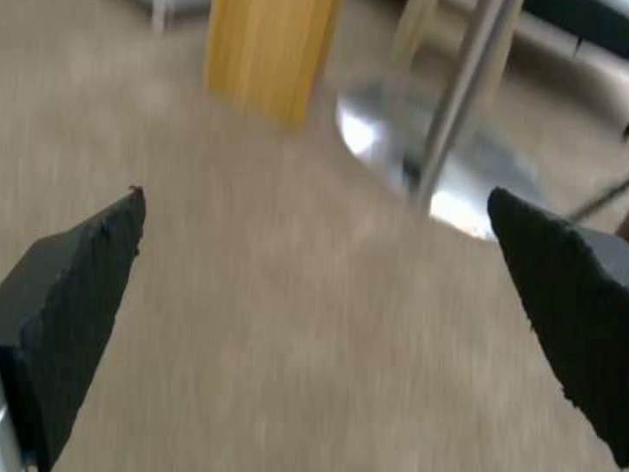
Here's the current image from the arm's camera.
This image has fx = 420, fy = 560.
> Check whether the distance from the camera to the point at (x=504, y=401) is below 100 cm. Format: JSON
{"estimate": true}
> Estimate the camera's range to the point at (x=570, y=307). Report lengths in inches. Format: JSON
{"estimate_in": 3.8}
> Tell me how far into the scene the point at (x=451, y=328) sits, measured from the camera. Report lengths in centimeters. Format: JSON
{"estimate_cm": 65.8}
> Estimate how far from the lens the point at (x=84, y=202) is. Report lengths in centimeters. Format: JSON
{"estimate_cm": 57.6}
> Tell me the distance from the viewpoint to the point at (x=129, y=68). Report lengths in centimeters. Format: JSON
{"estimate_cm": 85.8}
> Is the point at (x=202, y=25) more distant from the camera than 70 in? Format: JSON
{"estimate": false}
